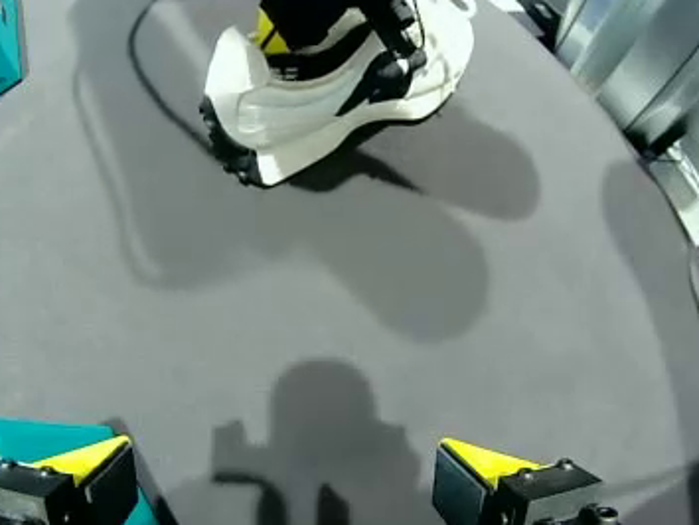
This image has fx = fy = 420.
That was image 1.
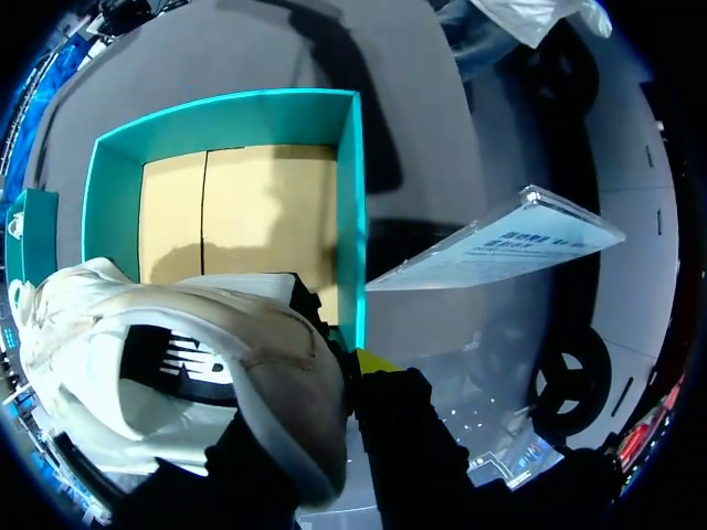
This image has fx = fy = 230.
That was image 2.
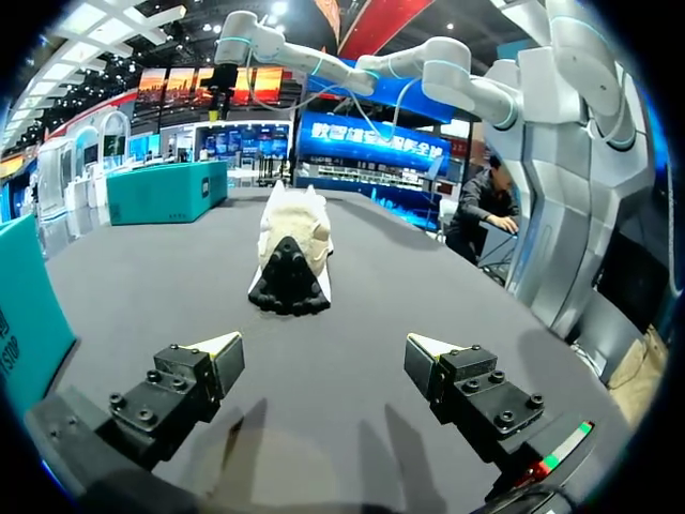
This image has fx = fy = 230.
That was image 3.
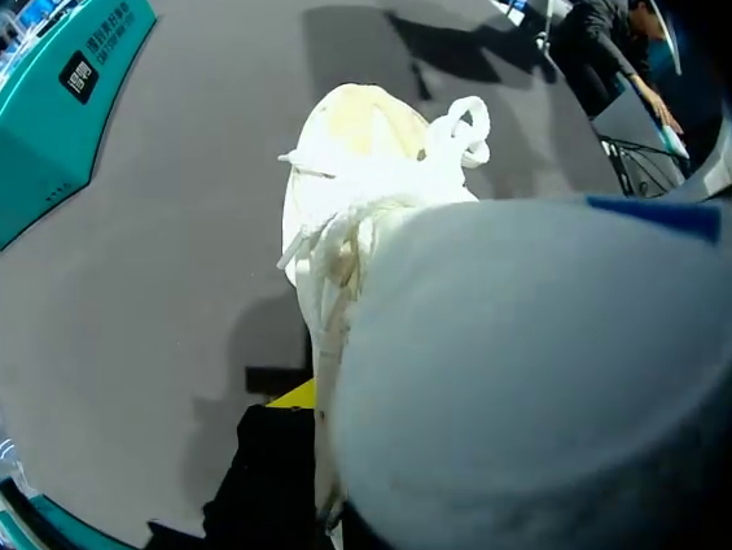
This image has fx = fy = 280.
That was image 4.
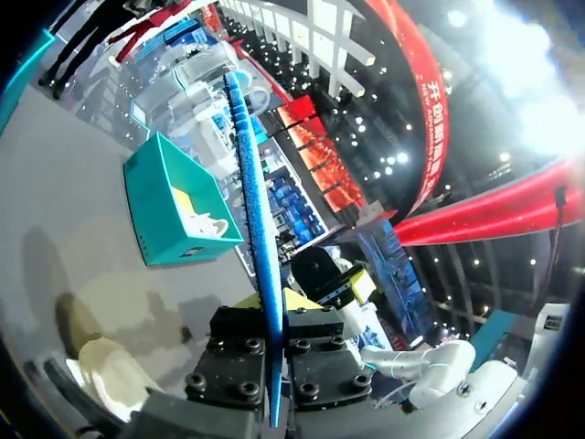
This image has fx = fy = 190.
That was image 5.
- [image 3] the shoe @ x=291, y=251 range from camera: 200mm
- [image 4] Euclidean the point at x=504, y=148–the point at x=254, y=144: 204mm
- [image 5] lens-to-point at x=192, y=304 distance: 415mm
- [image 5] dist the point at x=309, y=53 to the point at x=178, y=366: 7679mm
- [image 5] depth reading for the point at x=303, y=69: 6054mm
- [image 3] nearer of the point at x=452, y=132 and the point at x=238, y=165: the point at x=452, y=132
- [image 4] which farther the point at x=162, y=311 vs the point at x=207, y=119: the point at x=207, y=119
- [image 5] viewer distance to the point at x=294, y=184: 6762mm
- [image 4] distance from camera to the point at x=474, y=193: 187mm
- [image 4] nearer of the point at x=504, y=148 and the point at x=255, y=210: the point at x=255, y=210
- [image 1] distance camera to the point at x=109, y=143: 323mm
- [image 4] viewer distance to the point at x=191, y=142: 169mm
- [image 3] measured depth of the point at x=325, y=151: 2298mm
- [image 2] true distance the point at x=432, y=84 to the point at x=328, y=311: 487mm
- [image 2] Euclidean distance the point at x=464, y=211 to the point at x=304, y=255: 292mm
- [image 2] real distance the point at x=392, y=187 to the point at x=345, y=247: 150mm
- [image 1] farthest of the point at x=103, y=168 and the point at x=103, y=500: the point at x=103, y=168
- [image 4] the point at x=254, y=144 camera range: 174mm
